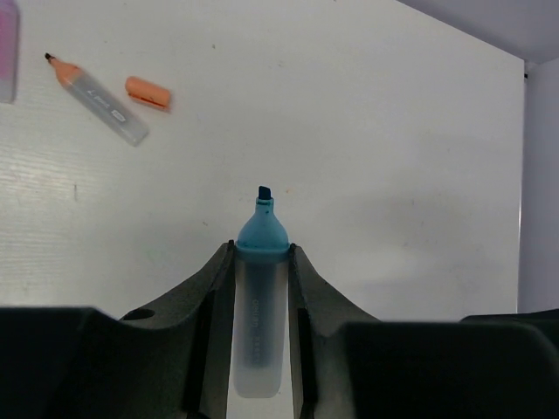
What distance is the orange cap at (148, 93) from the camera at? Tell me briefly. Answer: About 13 in.
